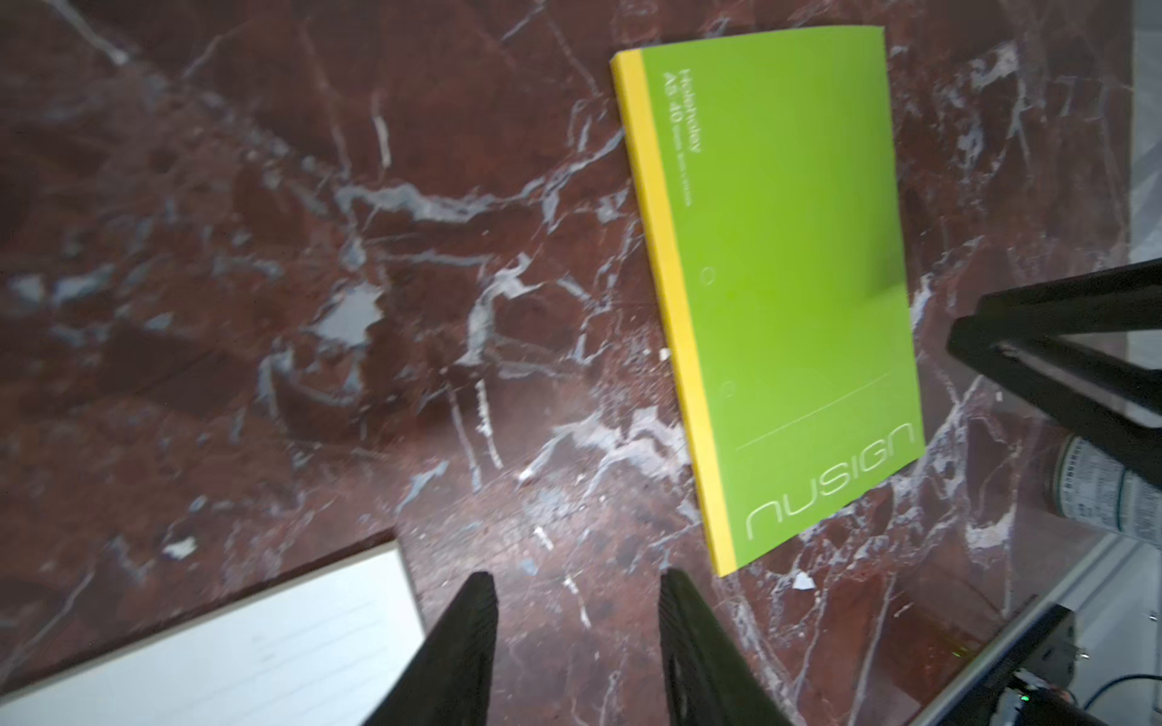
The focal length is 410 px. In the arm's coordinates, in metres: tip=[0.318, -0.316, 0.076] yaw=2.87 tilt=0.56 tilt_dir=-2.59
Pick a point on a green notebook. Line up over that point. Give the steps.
Green notebook: at (756, 119)
Spot straight below the gripper: (513, 493)
Gap right in the image: about 0.107 m
Gap up in the image: about 0.142 m
Image right, in the arm's axes = (cos(yaw), sin(yaw)) = (cos(2.87), sin(2.87)) = (-0.963, 0.268)
Image up, in the arm's axes = (-sin(yaw), cos(yaw)) = (-0.268, -0.963)
Move = gap right * image right + gap up * image up = 0.107 * (-0.963, 0.268) + 0.142 * (-0.268, -0.963) = (-0.141, -0.108) m
Target = tip + move = (0.318, -0.316) + (-0.141, -0.108) = (0.177, -0.424) m
Length of the move = sqrt((-0.141)^2 + (-0.108)^2) = 0.178 m
Lined up before moving (within 0.02 m)? 0.178 >= 0.02, so no
